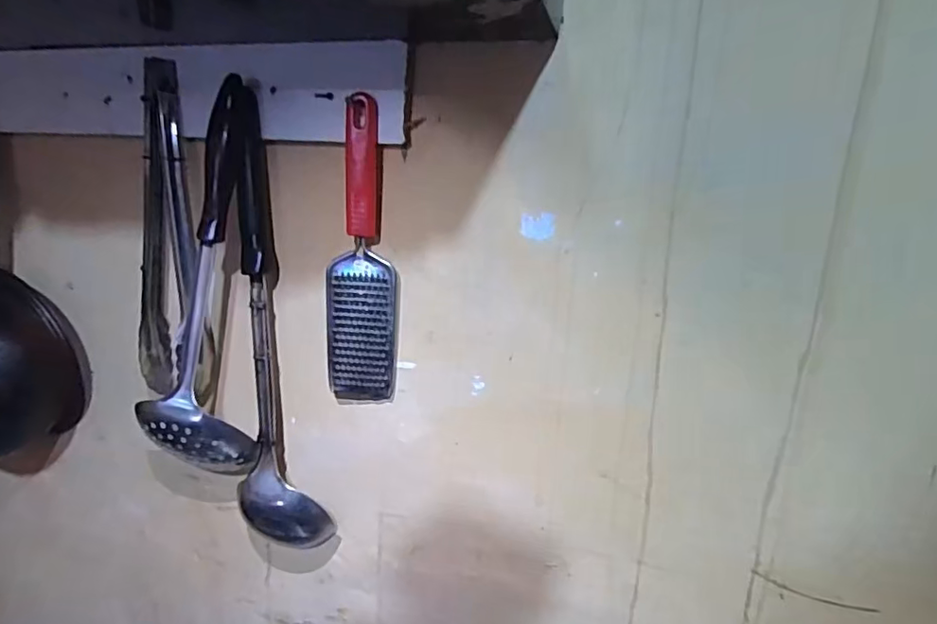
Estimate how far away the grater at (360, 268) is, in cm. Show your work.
Endpoints: (362, 92), (360, 402)
Physical size ≈ 24.0 cm
Size in pixels = √((362 - 360)² + (402 - 92)²) = 310 px
Focal length ≈ 570 px
Distance = focal length × physical size / size in pixels = 570 × 24.0 / 310 = 44.1 cm
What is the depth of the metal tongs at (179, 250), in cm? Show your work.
Endpoints: (170, 60), (170, 393)
Physical size ≈ 28.5 cm
Size in pixels = 393 - 60 = 333 px
Distance = focal length × physical size / size in pixels = 570 × 28.5 / 333 = 48.8 cm
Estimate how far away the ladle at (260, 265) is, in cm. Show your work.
Endpoints: (245, 89), (327, 542)
Physical size ≈ 38.0 cm
Size in pixels = √((327 - 245)² + (542 - 89)²) = 460 px
Distance = focal length × physical size / size in pixels = 570 × 38.0 / 460 = 47.1 cm
